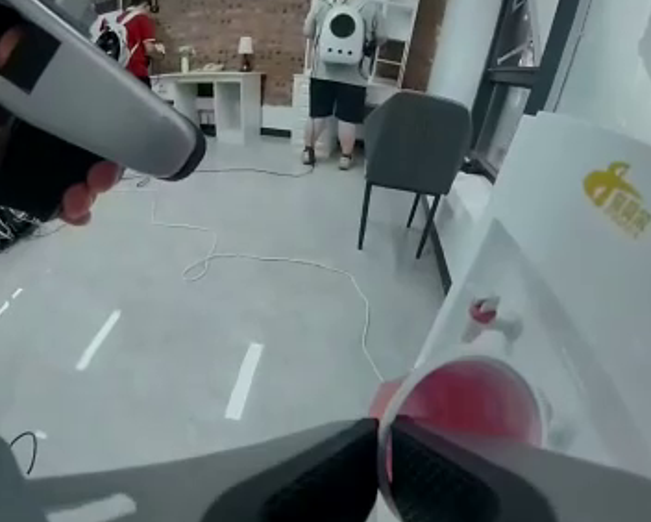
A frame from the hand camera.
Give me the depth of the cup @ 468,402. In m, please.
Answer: It's roughly 0.109 m from the lens.
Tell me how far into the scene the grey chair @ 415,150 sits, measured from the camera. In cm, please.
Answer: Depth: 105.1 cm.
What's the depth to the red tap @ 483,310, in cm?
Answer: About 21.7 cm from the camera.
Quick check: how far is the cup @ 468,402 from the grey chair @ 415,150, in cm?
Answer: About 111.0 cm, straight-line.
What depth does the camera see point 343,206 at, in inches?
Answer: The camera is 75.5 in from point 343,206.
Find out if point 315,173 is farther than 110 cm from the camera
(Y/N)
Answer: Y
